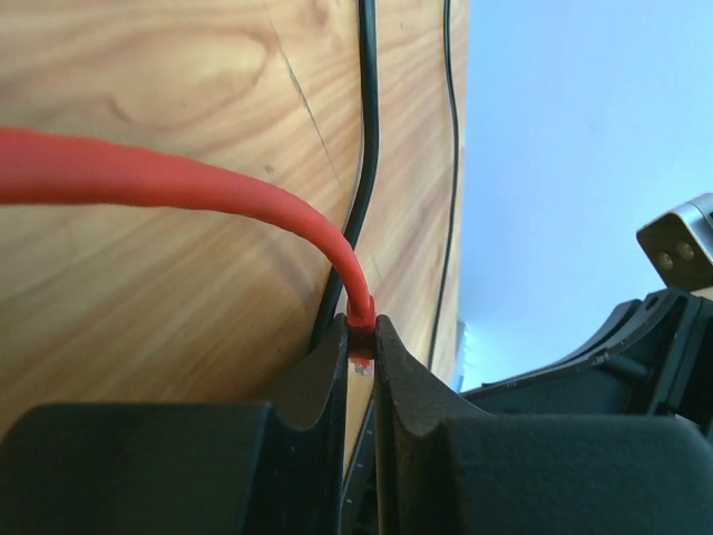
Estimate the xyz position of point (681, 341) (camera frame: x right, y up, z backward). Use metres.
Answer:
(0.128, -0.029, -0.174)

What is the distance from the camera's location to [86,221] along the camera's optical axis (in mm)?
61

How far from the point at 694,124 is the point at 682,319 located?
10.99 inches

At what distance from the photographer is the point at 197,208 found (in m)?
0.066

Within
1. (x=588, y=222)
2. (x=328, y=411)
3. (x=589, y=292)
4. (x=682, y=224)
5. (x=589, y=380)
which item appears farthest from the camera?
(x=589, y=292)

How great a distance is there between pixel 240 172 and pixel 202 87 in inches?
0.73

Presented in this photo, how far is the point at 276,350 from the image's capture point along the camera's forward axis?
11.6 cm

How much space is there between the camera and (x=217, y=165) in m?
0.085

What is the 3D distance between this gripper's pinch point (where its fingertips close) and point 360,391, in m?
0.051

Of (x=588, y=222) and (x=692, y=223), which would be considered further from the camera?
(x=588, y=222)

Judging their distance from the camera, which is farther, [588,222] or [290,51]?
[588,222]

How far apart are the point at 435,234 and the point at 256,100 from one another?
0.220m

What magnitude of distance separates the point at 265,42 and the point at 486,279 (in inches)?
17.89

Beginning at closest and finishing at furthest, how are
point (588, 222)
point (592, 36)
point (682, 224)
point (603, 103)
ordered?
1. point (682, 224)
2. point (592, 36)
3. point (603, 103)
4. point (588, 222)

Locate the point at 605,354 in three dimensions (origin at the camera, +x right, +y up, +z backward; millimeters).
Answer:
(101, -35, -180)

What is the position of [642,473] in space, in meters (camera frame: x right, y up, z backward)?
(0.020, -0.014, -0.030)

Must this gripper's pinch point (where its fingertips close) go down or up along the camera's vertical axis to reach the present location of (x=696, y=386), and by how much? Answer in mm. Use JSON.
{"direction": "down", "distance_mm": 26}

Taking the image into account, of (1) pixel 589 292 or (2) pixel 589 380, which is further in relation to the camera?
(1) pixel 589 292

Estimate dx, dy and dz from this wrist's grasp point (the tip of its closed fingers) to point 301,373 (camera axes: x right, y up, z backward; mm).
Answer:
(-12, -2, 55)

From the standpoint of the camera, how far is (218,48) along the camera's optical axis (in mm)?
81

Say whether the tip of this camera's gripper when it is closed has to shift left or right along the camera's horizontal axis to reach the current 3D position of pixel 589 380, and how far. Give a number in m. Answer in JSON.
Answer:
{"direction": "right", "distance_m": 0.098}

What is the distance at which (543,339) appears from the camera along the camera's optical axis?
0.538 m

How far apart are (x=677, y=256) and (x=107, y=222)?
25.2 centimetres

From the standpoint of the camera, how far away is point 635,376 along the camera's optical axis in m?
0.179

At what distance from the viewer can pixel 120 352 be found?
0.226 ft

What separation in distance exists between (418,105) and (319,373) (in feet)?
0.558

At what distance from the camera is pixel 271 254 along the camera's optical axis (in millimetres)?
108
